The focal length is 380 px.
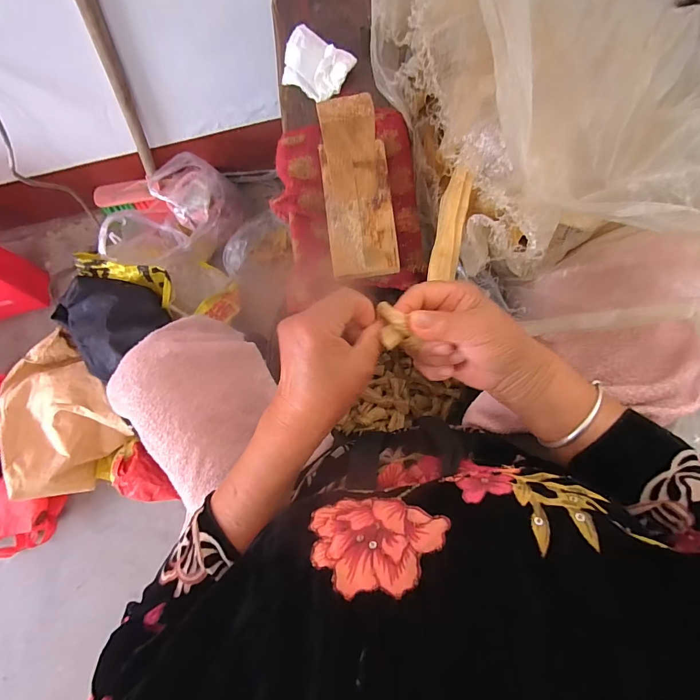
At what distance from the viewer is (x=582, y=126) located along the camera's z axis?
315 millimetres

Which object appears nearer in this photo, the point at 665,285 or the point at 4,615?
the point at 665,285

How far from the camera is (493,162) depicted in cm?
35.1

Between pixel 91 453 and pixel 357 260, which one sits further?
pixel 91 453

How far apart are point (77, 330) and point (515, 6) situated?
81.2 cm

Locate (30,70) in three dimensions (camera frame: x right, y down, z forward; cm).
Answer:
(-45.5, -39.7, 54.5)

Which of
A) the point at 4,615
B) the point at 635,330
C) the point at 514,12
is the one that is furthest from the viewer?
the point at 4,615

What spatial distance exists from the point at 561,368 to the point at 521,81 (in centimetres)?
22.7

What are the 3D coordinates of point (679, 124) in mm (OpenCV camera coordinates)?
(285, -196, 332)

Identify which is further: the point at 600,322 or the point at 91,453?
the point at 91,453

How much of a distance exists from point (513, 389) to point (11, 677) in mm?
1373

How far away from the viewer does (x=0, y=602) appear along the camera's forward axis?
945mm

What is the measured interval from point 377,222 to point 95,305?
1.999 feet

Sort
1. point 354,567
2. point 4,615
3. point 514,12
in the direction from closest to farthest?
point 354,567 → point 514,12 → point 4,615

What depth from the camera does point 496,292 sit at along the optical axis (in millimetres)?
442

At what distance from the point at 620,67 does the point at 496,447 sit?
0.337m

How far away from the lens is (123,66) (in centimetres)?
54.1

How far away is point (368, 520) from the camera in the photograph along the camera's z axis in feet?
0.775

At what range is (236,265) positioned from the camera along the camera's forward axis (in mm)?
788

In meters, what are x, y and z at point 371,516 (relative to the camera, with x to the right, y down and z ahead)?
(0.013, 0.104, 0.238)

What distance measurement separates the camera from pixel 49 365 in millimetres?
798

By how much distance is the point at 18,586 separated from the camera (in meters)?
0.925

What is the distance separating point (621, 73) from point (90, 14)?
0.566 metres
